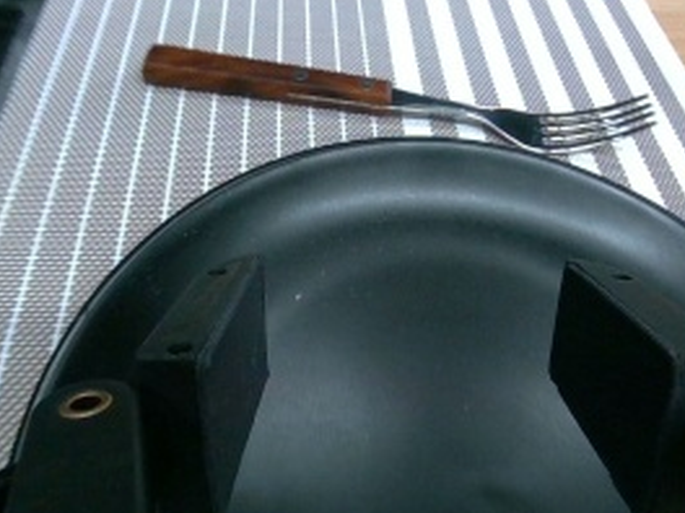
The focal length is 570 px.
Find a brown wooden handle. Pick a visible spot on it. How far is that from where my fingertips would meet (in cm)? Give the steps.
Where the fingertips would meet: at (408, 320), depth ≈ 11.4 cm
Brown wooden handle: at (193, 68), depth ≈ 22.1 cm
Forward = object depth − fingertip depth = 22.1 − 11.4 = 10.7 cm
Right of the fingertips ≈ -7.5 cm
Down from the fingertips ≈ -9.2 cm
Distance = √(forward² + right² + down²) = √(10.7² + (-7.5)² + (-9.2)²) = 16.0 cm
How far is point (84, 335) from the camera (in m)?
0.14
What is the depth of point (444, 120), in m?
0.23
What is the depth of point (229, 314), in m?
0.08
